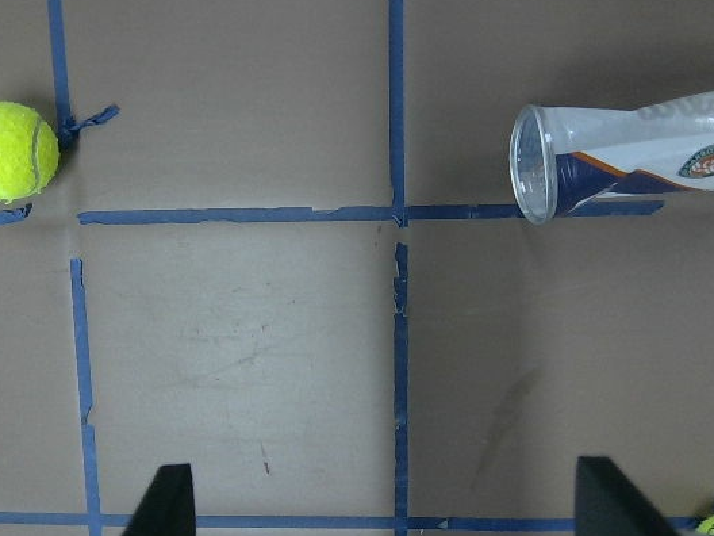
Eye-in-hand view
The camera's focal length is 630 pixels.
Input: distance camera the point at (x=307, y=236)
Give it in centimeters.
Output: 45.3 centimeters
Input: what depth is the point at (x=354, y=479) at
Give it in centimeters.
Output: 48.4 centimeters
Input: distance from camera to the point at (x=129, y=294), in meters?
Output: 0.461 meters
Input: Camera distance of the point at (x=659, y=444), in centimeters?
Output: 47.6 centimeters
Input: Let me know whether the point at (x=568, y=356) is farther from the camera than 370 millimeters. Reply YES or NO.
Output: YES
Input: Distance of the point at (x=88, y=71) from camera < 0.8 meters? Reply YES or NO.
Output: YES
